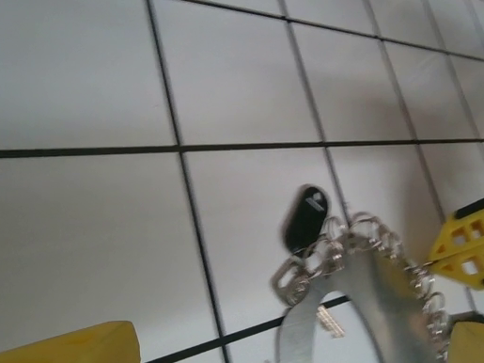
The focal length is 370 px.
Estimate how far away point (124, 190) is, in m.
0.17
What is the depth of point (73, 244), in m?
0.16
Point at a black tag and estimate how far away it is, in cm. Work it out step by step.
Position in the image: (307, 214)
Edges: (289, 214), (322, 227)
Size in the image = sqrt((322 - 289)^2 + (227 - 214)^2) = 35 px
Actual size ≈ 2.2 cm
Distance = focal length * actual size / size in the image = 370 * 2.2 / 35 = 23.3 cm
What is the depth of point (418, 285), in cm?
25.8
